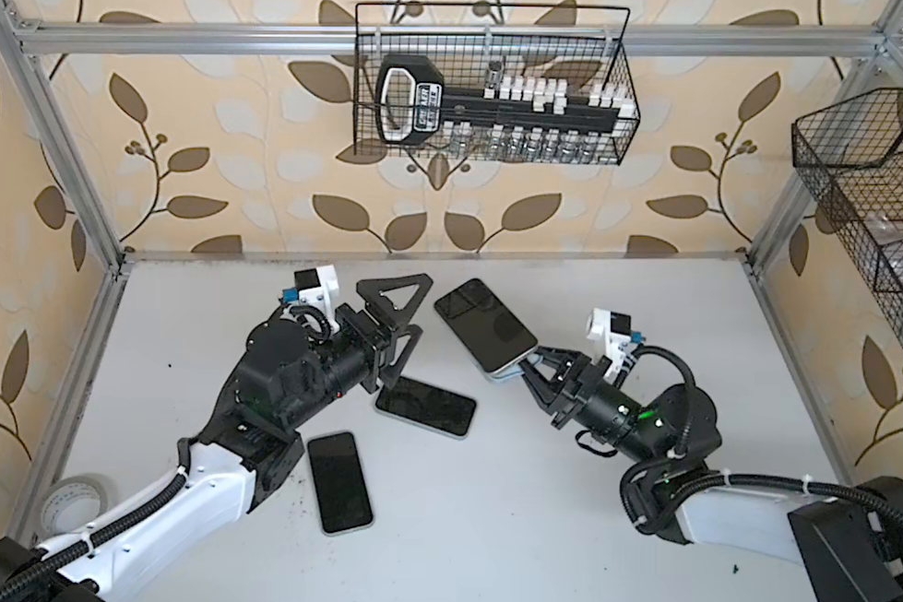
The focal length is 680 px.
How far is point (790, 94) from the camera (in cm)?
101.1
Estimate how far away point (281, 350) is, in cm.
60.1
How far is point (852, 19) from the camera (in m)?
0.923
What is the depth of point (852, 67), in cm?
97.2
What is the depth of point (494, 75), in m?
0.807
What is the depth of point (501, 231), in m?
1.226
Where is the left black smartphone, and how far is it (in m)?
(342, 490), 0.931 m
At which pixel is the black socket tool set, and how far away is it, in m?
(506, 117), 0.850 m
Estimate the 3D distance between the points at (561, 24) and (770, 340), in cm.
61.4
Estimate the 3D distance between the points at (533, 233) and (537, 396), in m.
0.527
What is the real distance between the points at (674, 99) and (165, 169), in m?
0.810
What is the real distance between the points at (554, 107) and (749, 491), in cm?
49.2
